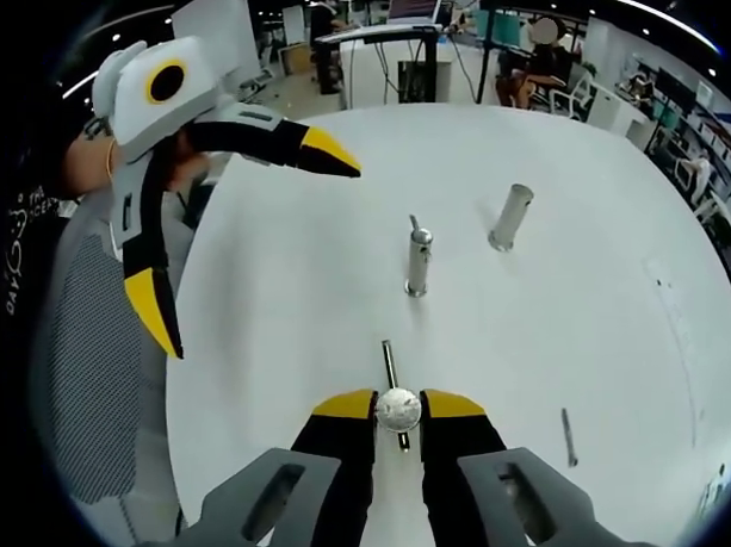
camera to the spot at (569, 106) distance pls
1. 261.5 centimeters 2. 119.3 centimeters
2
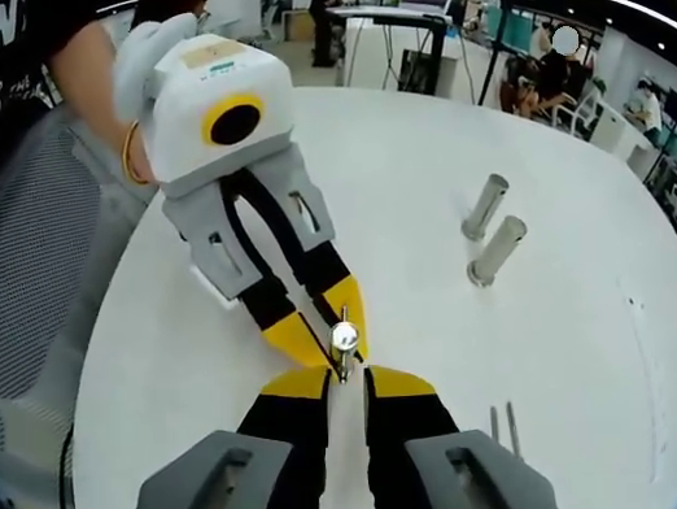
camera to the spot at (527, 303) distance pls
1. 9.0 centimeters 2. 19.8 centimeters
2
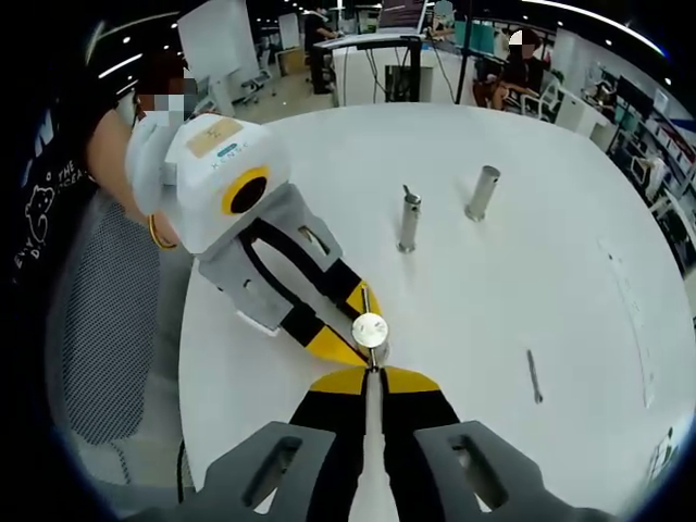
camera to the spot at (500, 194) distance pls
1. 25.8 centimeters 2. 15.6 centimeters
1
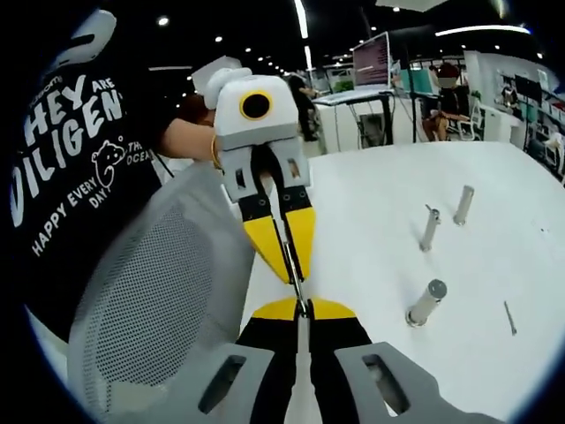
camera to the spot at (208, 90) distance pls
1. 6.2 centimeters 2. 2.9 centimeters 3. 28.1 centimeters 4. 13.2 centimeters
4
